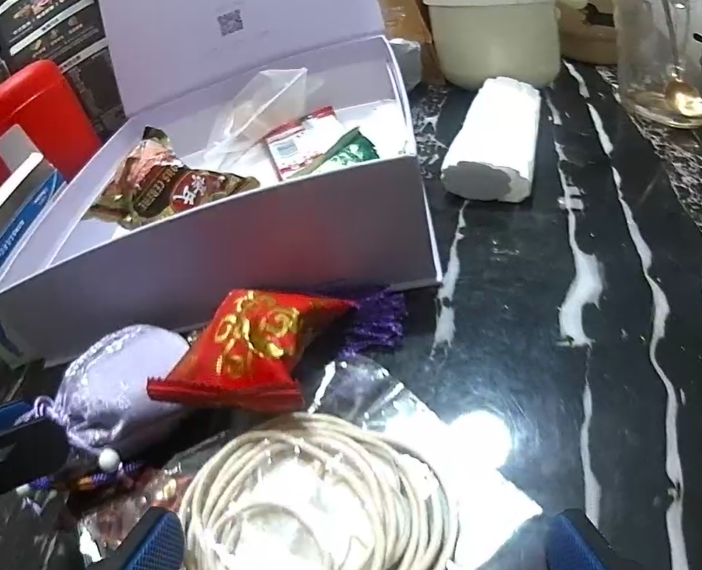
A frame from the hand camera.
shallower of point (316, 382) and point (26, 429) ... point (26, 429)
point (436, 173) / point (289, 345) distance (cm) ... 14.8
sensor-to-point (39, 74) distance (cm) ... 25.5
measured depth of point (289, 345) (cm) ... 13.7
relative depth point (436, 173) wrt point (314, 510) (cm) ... 13.0
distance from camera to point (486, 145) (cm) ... 21.5
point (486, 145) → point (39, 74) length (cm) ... 31.4
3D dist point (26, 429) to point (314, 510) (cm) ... 9.4
